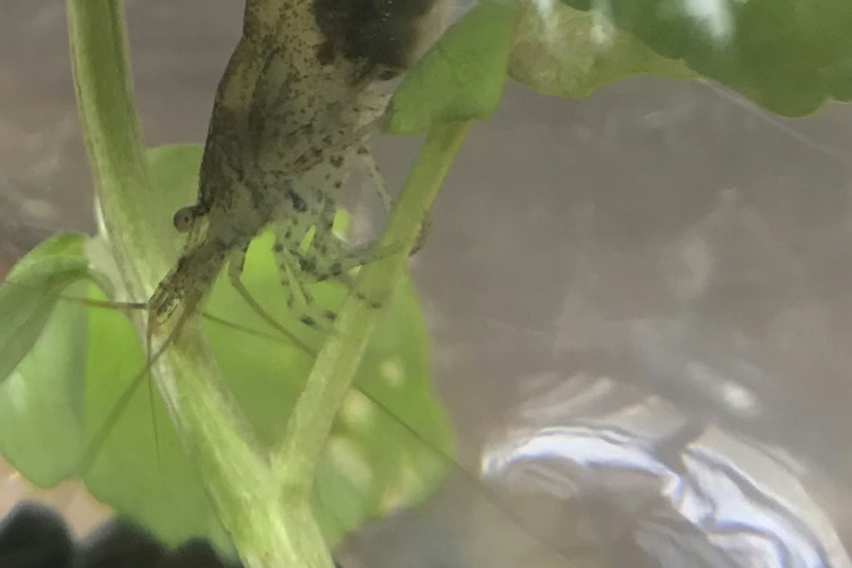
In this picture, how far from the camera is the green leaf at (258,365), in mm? Approximately 63 mm.
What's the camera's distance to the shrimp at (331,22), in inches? Approximately 2.3 in.
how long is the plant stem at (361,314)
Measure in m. Approximately 0.014 m.
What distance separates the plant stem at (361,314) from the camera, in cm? Approximately 5.3 cm.
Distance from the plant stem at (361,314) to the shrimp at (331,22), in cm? Approximately 1.1 cm.
